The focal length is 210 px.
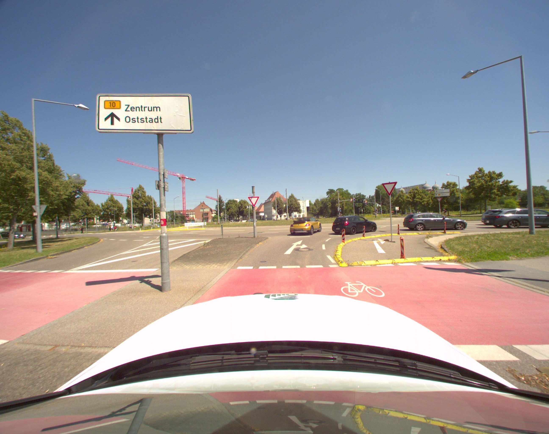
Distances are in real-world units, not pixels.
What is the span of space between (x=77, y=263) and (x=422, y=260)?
44.6 feet

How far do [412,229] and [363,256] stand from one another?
40.4ft

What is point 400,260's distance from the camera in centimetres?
651

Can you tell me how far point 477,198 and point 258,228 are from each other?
50.5 m

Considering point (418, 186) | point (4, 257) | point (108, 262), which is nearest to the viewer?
point (108, 262)

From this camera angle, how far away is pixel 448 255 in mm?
6853

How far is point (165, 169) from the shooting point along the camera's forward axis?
4.32 meters

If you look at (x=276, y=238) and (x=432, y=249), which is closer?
(x=432, y=249)

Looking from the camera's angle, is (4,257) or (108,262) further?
(4,257)

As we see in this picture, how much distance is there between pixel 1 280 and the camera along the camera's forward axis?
646 centimetres

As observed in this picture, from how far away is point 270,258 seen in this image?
24.5 feet

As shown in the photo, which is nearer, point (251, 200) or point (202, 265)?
point (202, 265)

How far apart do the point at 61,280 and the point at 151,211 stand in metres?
73.7

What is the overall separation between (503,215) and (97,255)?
88.4 ft

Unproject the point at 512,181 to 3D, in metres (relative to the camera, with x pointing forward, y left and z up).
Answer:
(40.59, -46.20, 6.61)

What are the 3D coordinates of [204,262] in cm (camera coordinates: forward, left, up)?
(694, 249, -156)

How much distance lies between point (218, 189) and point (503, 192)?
6051 centimetres

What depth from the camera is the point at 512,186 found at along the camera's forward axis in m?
40.3

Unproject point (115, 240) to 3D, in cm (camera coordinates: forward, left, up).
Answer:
(2116, 1679, -252)

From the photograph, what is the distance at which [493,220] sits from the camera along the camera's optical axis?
15.6 metres

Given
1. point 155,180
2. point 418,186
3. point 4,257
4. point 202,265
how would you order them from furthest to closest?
point 418,186
point 4,257
point 202,265
point 155,180

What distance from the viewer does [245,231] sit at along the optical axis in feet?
75.0

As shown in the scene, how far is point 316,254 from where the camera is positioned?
8.01 metres
